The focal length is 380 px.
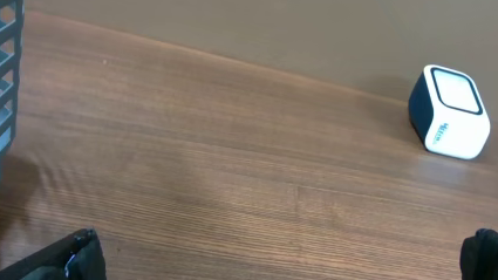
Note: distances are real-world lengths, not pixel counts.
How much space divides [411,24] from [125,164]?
470 millimetres

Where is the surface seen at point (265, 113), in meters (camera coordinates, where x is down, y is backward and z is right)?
(-0.036, -0.499, 0.022)

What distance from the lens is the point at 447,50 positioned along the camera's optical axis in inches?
23.20

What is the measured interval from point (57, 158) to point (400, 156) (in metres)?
0.39

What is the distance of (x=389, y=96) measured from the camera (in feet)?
2.11

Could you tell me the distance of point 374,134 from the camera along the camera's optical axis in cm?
52.1

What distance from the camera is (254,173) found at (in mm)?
398

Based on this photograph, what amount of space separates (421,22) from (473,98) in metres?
0.14

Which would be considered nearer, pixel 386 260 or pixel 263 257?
pixel 263 257

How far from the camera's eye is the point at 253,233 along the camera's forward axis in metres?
0.33

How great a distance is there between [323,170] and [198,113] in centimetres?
16.1

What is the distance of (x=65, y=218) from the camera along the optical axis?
1.004ft

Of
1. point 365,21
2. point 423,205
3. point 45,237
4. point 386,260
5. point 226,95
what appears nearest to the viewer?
point 45,237

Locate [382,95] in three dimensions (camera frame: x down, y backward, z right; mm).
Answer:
(-77, -637, 232)

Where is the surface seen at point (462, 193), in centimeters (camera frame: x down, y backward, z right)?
(6.7, -45.0, 26.4)

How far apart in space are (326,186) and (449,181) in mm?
184

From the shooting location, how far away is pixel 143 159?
37.7 centimetres

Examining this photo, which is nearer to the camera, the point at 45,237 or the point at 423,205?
the point at 45,237

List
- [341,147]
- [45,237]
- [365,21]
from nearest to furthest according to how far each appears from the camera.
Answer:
[45,237] < [341,147] < [365,21]

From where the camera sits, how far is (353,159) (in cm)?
45.7

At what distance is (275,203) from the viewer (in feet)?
1.21

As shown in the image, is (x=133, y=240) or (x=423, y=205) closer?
(x=133, y=240)

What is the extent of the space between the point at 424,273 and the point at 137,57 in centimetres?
44.3
